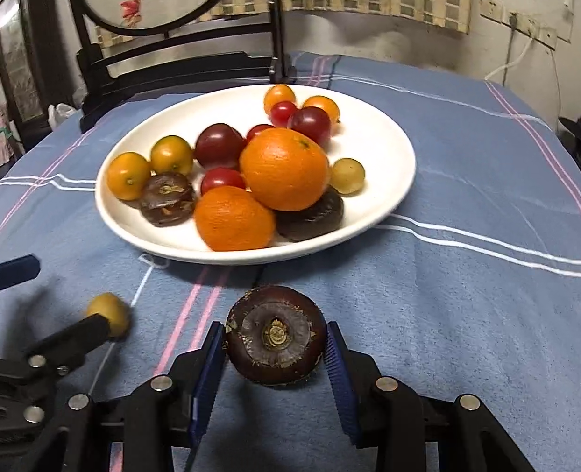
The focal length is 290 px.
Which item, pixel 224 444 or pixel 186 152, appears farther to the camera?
pixel 186 152

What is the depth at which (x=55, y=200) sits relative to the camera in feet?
0.781

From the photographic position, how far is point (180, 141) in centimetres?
20.1

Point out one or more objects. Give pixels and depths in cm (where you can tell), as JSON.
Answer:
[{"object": "small yellow fruit", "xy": [109, 308], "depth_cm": 13.0}, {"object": "white oval plate", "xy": [377, 144], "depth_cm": 23.3}, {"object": "dark brown water chestnut", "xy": [276, 334]}]

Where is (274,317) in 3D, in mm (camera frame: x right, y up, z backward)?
(-6, -33, -113)

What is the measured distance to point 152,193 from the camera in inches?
7.08

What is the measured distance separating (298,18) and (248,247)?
1.020m

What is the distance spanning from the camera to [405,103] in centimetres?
34.0

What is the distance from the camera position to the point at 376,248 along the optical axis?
17.4 cm

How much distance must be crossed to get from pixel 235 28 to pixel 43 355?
0.408 m

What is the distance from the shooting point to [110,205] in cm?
17.3

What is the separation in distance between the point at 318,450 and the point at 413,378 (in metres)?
0.056

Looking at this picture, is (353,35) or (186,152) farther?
(353,35)

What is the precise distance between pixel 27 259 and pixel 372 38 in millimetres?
1080

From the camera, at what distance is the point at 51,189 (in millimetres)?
255

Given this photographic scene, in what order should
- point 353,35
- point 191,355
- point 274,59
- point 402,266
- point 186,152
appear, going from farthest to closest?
point 353,35, point 274,59, point 186,152, point 402,266, point 191,355

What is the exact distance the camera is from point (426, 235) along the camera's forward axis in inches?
7.10

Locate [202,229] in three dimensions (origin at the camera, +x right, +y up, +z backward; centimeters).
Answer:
(-4.6, 0.4, -14.7)
